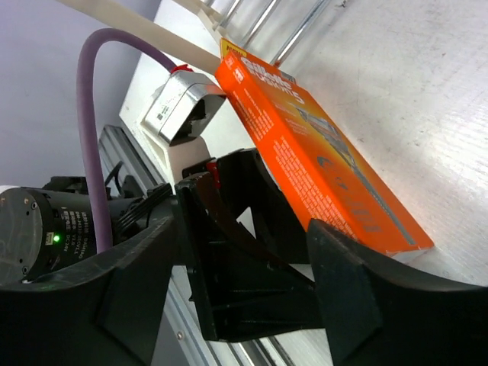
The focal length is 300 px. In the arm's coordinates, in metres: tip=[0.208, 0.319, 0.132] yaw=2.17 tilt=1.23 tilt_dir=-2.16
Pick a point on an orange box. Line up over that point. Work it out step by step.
Orange box: pixel (329, 184)
Where the gripper would land: (356, 227)
Error right in the image ≈ 0.033 m, ignoring height (the point only appears left of the landing spot because of the viewpoint)
Error up in the image ≈ 0.018 m
Image right, in the arm's axes = (cos(yaw), sin(yaw)) = (cos(2.17), sin(2.17)) = (-0.564, 0.826)
Image up, in the arm's axes = (-sin(yaw), cos(yaw)) = (-0.826, -0.564)
Move = error right * image right + error up * image up = 0.033 * (-0.564, 0.826) + 0.018 * (-0.826, -0.564) = (-0.033, 0.017) m
Goal = tip + move = (0.208, 0.319) + (-0.033, 0.017) = (0.175, 0.336) m
Distance to move = sqrt((-0.033)^2 + 0.017^2) = 0.037 m
Lined up before moving (within 0.02 m)? 0.037 >= 0.02, so no
